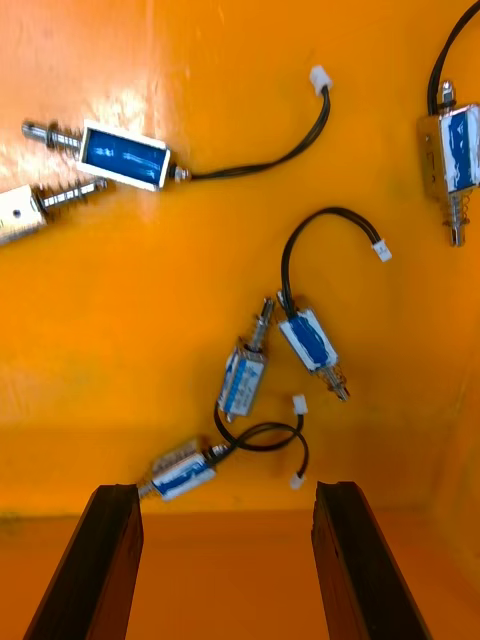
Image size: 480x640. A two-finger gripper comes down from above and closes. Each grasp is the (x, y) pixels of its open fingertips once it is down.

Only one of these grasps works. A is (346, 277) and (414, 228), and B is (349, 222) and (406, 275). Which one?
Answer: A

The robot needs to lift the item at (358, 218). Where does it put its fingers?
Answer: [[356, 264], [399, 229]]

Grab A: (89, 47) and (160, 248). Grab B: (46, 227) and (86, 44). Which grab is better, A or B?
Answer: A

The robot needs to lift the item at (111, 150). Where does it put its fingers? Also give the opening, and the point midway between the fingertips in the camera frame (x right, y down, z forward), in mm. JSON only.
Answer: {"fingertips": [[119, 211], [139, 101]], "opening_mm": 39, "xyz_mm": [-37, -55, 143]}

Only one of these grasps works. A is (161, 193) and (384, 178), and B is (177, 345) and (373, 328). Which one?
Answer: B

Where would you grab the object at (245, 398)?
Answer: [[186, 361], [362, 335]]

